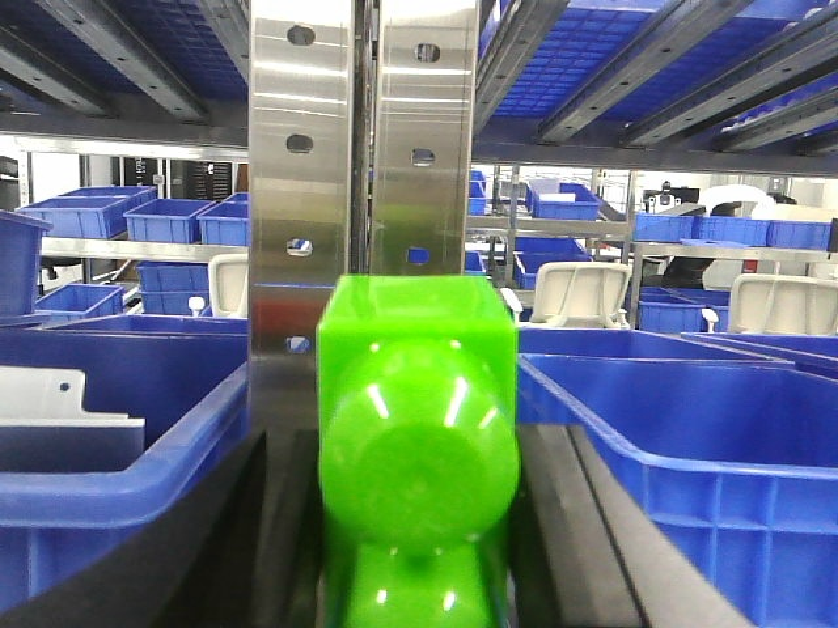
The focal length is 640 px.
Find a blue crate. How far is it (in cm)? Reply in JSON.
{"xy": [181, 382], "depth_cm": 59.0}
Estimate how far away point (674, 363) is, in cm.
69.1
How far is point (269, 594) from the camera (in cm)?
9.1
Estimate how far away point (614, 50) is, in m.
0.683
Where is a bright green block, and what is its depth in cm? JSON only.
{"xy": [417, 349], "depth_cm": 9.8}
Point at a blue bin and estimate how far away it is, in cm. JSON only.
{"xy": [21, 232], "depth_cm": 86.1}
